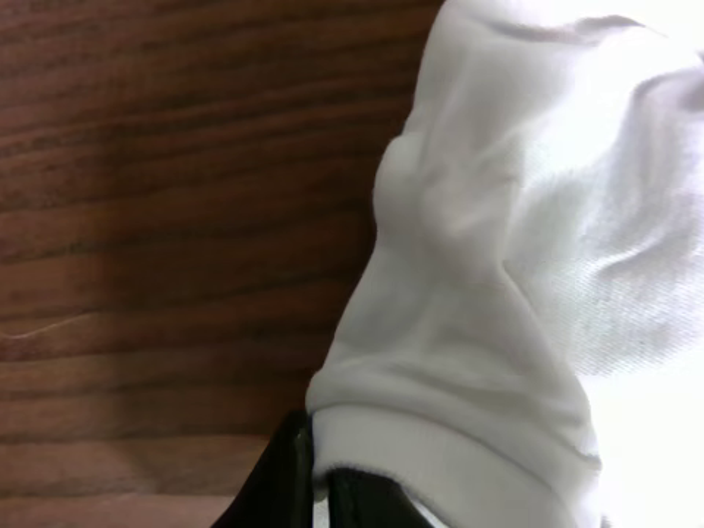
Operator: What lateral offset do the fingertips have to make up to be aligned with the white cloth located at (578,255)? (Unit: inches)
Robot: Lining my fingers up with the white cloth located at (578,255) takes a sideways move of 1.9 in to the right.
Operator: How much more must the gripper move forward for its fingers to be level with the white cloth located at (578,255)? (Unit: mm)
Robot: Measured along the approach axis, the fingertips are short of the white cloth located at (578,255) by 7 mm.
